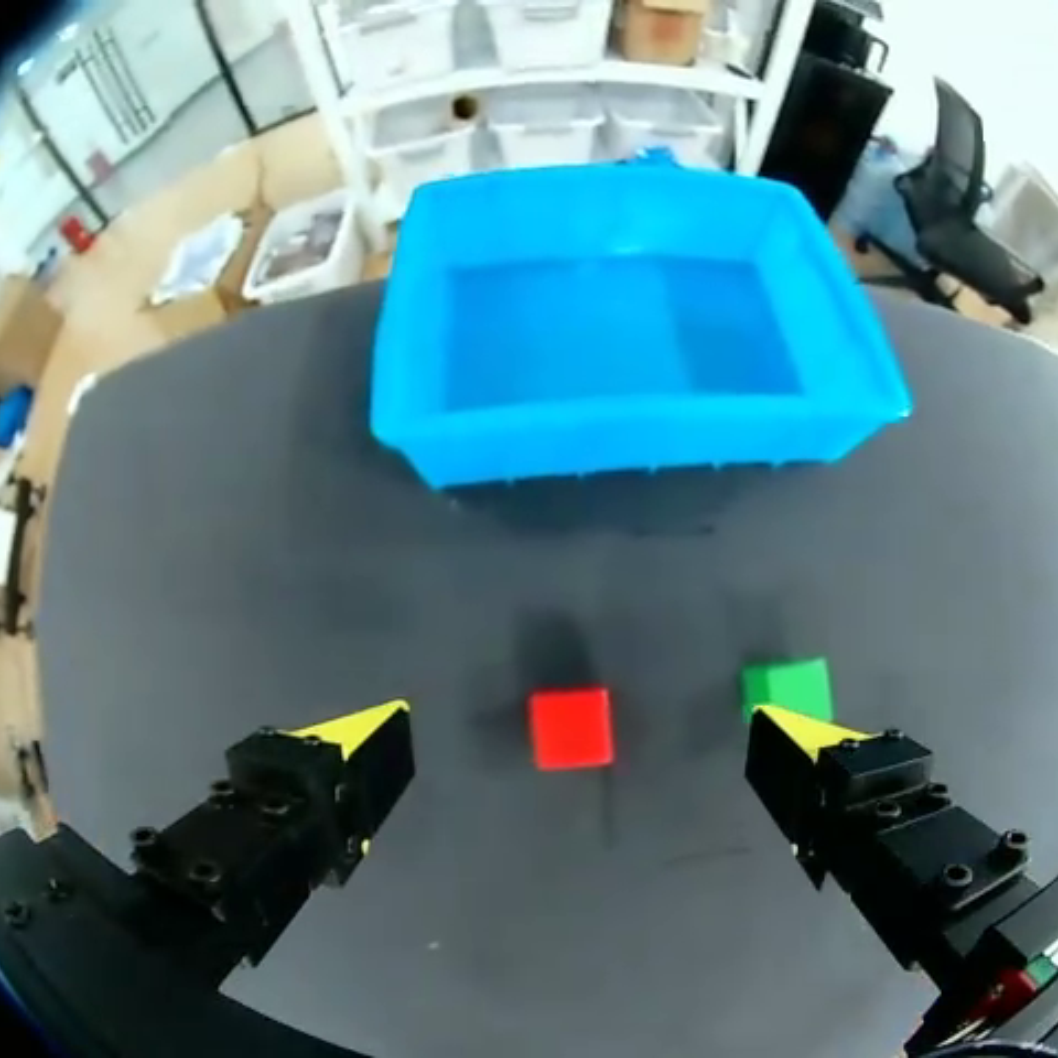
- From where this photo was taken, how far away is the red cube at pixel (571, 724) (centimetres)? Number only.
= 17.2
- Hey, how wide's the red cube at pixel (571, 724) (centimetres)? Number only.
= 3.2
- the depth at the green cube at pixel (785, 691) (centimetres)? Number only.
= 17.7
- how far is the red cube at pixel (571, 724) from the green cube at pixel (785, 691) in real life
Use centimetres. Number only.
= 9.1
